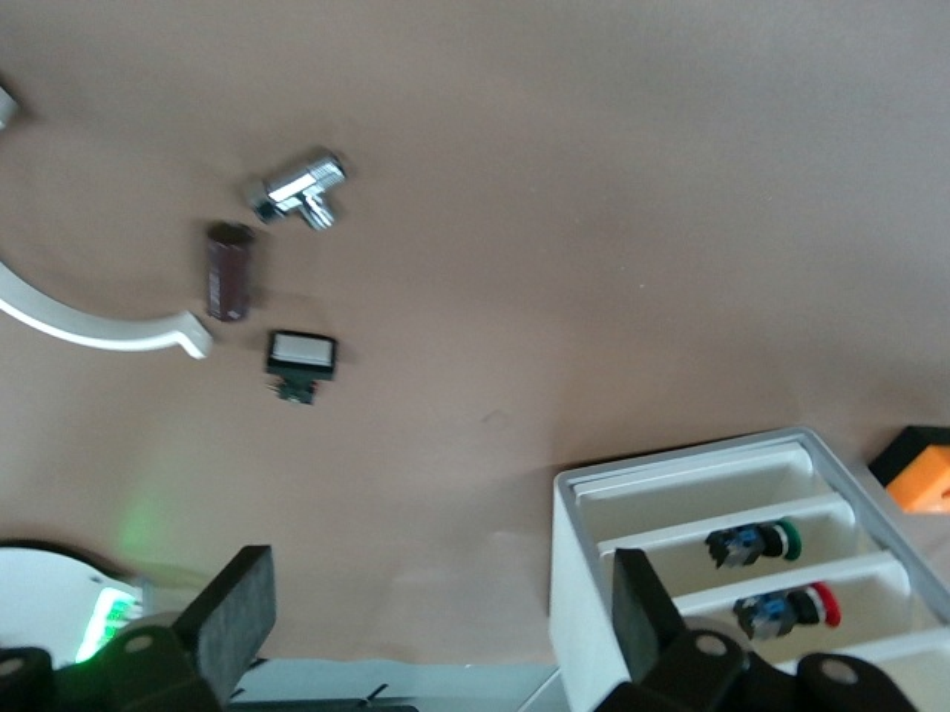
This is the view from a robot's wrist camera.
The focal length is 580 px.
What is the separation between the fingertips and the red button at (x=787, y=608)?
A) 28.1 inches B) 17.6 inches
B)

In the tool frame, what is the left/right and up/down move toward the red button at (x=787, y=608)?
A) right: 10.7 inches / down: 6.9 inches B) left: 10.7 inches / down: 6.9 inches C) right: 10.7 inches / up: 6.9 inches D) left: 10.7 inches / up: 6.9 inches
A)

